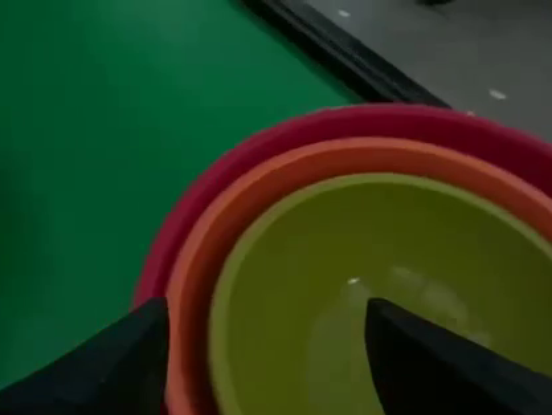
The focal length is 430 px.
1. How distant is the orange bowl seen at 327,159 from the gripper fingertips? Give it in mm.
149 mm.
